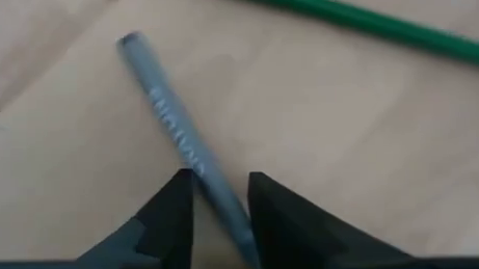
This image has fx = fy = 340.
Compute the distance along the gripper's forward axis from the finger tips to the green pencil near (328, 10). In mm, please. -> ~14 millimeters.
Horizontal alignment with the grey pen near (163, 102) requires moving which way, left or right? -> Left.
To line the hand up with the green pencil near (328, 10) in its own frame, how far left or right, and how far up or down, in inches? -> Right 1.2 inches, up 2.2 inches.
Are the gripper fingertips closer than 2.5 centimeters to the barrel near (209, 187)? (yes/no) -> Yes.
